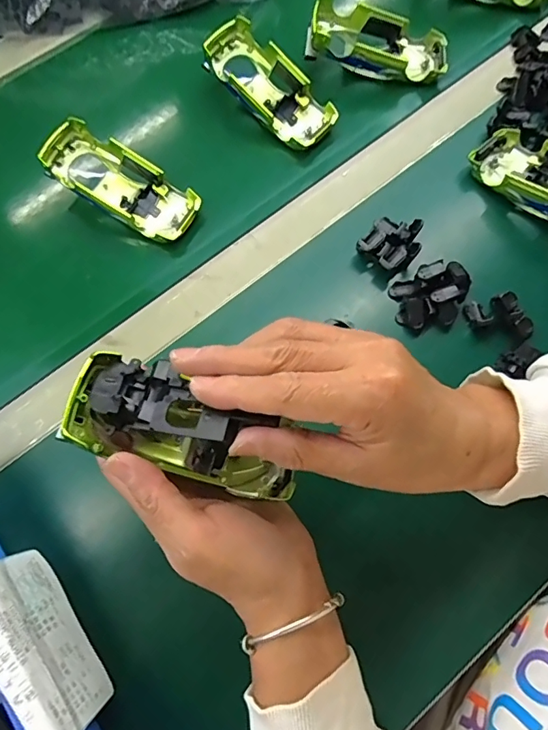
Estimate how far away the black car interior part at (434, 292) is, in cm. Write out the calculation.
Opposite edges: (387, 292), (468, 292)
Actual span ≈ 6.3 cm
Apparent span = 468 − 387 = 81 px
Focal length ≈ 480 px
Distance from the camera = focal length × actual span / apparent span = 480 × 6.3 / 81 = 37.3 cm
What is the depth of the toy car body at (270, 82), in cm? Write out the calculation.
Opposite edges: (214, 30), (324, 137)
Actual span ≈ 14.3 cm
Apparent span = √((324 − 214)² + (137 − 30)²) = 153 px
Distance from the camera = focal length × actual span / apparent span = 480 × 14.3 / 153 = 44.9 cm
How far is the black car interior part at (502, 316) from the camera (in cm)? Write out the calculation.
Opposite edges: (465, 318), (530, 319)
Actual span ≈ 5.0 cm
Apparent span = √((530 − 465)² + (319 − 318)²) = 65 px
Distance from the camera = focal length × actual span / apparent span = 480 × 5.0 / 65 = 36.9 cm
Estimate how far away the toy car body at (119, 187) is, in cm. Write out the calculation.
Opposite edges: (48, 136), (190, 226)
Actual span ≈ 14.6 cm
Apparent span = √((190 − 48)² + (226 − 136)²) = 168 px
Distance from the camera = focal length × actual span / apparent span = 480 × 14.6 / 168 = 41.7 cm
